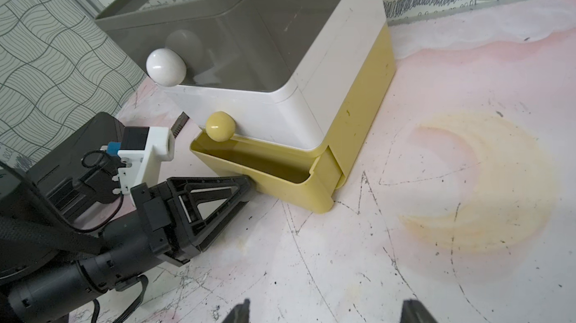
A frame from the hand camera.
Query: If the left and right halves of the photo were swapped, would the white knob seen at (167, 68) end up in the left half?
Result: No
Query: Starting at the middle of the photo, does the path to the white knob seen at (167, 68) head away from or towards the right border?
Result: Away from
